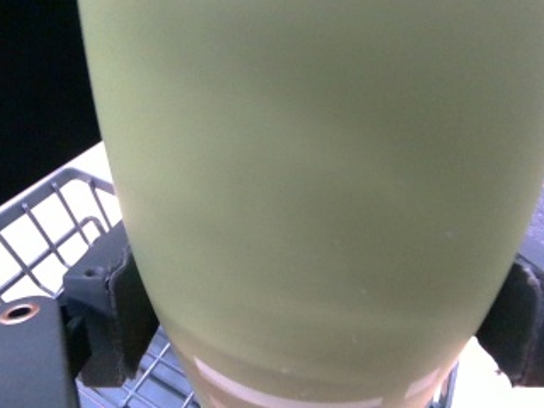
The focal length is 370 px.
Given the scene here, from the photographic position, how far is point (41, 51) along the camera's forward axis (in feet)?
2.823

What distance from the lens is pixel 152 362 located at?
232mm

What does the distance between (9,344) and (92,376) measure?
23 millimetres

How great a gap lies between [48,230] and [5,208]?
143 mm

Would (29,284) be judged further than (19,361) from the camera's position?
Yes

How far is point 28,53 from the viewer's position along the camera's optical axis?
33.06 inches

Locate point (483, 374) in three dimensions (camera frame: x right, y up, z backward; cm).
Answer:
(13.1, -10.6, -22.7)

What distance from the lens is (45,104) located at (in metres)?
0.906

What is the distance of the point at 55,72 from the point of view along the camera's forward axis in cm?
89.8

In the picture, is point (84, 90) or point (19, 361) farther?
point (84, 90)

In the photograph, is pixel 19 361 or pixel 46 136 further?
pixel 46 136

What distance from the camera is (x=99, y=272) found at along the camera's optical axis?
2.74 inches

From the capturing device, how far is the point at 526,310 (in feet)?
0.227

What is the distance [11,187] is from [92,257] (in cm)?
104.0

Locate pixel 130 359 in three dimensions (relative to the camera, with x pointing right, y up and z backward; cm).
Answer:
(-2.9, -3.2, -7.6)

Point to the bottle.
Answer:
(340, 170)

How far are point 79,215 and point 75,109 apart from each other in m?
0.742

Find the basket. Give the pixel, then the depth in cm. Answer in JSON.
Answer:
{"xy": [7, 247], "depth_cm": 21.6}

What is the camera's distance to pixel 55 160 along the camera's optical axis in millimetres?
972
